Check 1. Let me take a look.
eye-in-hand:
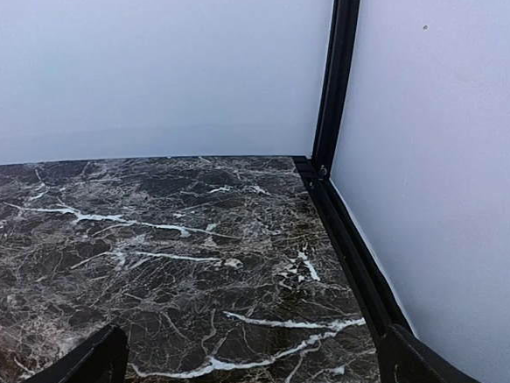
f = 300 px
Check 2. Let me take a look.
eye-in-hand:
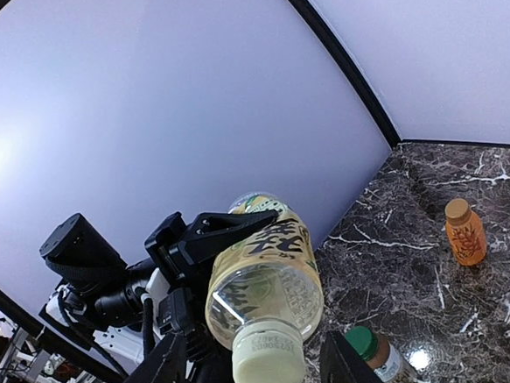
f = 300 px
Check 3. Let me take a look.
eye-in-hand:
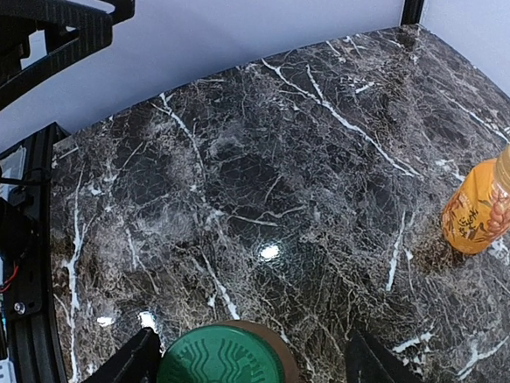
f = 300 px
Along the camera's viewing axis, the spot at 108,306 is 255 millimeters out.
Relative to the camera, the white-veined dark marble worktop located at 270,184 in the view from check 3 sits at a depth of 311 millimeters.
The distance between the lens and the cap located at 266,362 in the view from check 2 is 101 millimeters.
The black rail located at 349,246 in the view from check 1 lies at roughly 324 millimeters from the camera.
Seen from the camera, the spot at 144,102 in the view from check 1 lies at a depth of 420 millimeters.
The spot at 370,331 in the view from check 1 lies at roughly 218 millimeters from the camera.
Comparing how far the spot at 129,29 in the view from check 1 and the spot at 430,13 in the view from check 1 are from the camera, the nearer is the spot at 430,13 in the view from check 1.
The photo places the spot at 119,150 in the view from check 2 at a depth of 562 millimeters.
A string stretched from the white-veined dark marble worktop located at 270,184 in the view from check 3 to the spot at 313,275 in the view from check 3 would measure 105 millimeters.
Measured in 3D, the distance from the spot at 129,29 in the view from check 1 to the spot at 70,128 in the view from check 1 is 186 millimeters.
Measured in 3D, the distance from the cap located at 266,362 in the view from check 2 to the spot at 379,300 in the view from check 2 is 468 millimeters.
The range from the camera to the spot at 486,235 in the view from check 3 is 202 millimeters.
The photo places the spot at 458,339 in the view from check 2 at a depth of 334 millimeters.
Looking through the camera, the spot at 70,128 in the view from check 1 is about 419 millimeters away.
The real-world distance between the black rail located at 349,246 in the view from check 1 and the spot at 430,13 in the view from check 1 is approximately 267 millimeters.
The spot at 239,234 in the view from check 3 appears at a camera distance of 285 millimeters.
